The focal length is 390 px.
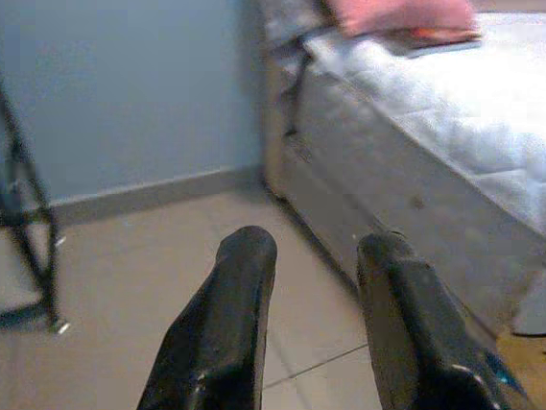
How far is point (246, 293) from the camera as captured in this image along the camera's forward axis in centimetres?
7.0

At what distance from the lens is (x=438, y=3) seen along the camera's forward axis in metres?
0.89

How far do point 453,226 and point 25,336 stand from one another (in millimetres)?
985

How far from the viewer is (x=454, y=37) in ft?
2.77

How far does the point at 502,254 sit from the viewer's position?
58.1 centimetres

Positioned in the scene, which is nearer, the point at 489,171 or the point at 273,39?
the point at 489,171

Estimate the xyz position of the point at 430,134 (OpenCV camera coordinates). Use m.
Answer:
(0.276, -0.123, 0.678)

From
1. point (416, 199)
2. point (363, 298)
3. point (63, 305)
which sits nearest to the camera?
point (363, 298)

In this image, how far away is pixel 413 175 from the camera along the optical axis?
0.73 metres

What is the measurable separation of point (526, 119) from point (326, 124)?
470 mm

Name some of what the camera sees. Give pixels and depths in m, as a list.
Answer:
- bed [434, 113]: 0.680 m

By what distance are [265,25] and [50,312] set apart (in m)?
0.87

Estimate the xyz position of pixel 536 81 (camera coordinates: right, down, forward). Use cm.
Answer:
(46.8, -22.0, 67.9)

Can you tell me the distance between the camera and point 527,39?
0.89 m

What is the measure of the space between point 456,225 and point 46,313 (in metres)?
0.93

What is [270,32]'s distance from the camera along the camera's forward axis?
3.153 ft

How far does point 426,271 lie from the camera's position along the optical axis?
7.5 cm

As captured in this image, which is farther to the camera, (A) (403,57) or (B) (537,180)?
(A) (403,57)
